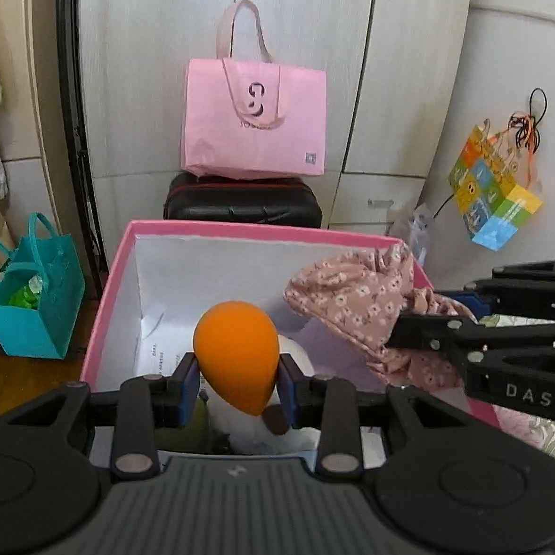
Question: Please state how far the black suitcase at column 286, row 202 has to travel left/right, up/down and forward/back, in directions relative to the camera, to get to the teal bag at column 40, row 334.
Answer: 22.1 inches to the left, 11.8 inches down and 2.1 inches back

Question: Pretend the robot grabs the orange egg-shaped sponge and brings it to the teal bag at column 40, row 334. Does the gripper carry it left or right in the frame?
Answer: Left

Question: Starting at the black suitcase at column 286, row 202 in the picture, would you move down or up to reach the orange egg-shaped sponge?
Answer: Down

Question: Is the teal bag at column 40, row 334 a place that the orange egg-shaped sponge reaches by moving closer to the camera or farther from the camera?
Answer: Farther

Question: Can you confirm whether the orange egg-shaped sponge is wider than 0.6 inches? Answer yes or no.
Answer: Yes

